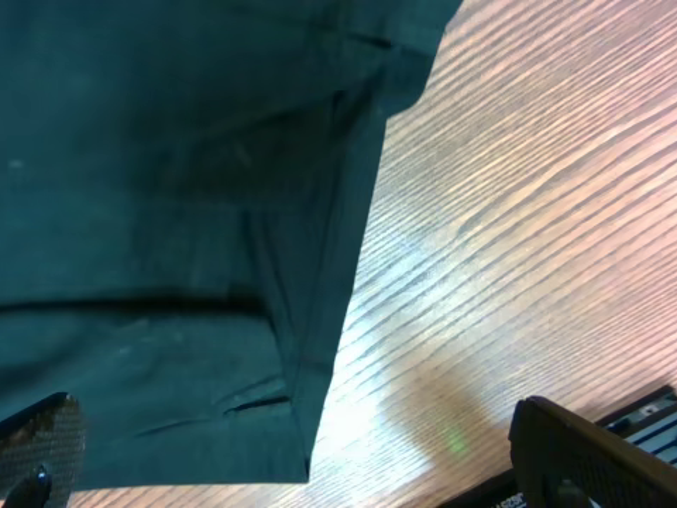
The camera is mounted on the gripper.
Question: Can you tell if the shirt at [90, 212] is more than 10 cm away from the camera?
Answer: Yep.

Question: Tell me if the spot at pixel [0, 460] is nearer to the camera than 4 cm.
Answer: Nope.

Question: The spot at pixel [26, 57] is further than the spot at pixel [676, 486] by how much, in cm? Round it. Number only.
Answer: 11

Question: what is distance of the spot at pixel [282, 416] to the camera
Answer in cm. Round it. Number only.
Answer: 28

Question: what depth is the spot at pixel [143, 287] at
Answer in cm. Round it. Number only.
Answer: 22

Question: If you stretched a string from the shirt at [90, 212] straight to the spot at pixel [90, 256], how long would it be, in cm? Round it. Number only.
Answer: 2

